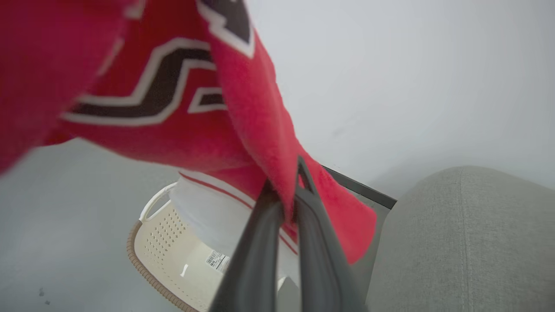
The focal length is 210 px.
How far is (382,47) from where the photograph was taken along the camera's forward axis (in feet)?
1.354

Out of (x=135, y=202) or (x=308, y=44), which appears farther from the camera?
(x=135, y=202)

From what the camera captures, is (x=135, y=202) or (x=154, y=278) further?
(x=135, y=202)

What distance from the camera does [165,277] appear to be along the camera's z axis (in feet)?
1.378

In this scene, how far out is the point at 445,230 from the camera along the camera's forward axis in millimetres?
293

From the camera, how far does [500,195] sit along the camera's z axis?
300 mm

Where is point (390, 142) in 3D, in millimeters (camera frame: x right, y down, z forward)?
(272, -32, 524)

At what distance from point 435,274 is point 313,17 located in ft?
1.610

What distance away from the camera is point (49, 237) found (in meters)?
0.505

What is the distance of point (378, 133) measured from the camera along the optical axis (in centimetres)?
52.7

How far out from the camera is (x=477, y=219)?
0.912ft

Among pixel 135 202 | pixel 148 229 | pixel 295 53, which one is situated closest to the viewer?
pixel 148 229

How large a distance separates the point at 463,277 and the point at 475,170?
20.6 centimetres

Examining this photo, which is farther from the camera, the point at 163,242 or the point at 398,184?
the point at 398,184

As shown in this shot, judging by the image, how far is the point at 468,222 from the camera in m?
0.280

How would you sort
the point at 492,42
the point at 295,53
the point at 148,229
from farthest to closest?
the point at 295,53
the point at 148,229
the point at 492,42

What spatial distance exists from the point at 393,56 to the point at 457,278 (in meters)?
0.377

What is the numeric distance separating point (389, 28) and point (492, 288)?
16.34 inches

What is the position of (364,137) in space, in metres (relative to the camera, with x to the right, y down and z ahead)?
(0.220, -0.046, 0.554)

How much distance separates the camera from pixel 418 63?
1.308 ft

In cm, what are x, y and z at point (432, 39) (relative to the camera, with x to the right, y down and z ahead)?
(26.7, -20.3, 36.6)

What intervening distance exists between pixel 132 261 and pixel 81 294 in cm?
22.9

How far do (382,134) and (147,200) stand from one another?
657 mm
